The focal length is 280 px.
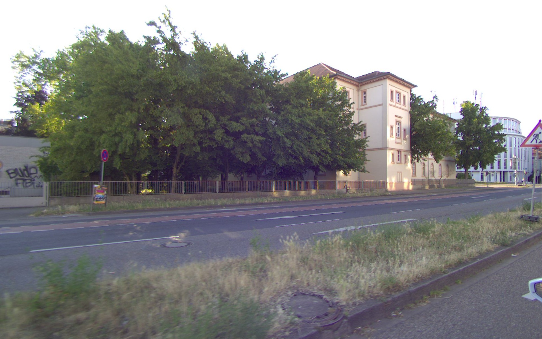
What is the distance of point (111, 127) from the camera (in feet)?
49.6

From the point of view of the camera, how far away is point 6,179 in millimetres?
23812

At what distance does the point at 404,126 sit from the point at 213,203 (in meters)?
28.7

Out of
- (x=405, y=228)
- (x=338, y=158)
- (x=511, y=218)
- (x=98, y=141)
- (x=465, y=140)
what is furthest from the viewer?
(x=465, y=140)

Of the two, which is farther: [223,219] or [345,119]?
[345,119]

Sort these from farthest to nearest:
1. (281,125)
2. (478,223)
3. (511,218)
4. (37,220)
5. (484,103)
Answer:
(484,103) → (281,125) → (37,220) → (511,218) → (478,223)

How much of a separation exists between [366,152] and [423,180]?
11.0m

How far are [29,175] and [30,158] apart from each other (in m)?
1.41

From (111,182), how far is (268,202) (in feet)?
44.4

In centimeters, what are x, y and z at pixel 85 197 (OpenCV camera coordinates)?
(-1080, 144, 1603)

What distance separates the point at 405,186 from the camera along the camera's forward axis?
114 feet

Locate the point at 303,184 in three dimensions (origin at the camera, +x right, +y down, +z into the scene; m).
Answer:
(3.96, 1.54, 35.67)

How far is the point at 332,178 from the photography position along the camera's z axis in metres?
32.3

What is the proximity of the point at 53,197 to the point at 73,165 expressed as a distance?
6.31ft

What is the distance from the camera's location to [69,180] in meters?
17.5

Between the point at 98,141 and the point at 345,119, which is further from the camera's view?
the point at 345,119

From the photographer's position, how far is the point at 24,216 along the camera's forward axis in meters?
11.9

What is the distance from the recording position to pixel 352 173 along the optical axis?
112ft

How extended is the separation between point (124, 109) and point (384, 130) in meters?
26.4

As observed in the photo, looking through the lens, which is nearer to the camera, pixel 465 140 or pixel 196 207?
pixel 196 207

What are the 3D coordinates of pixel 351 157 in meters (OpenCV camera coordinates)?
(7.20, -1.25, 25.64)

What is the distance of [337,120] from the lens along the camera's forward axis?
2581 cm

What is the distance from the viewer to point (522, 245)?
5.87 m
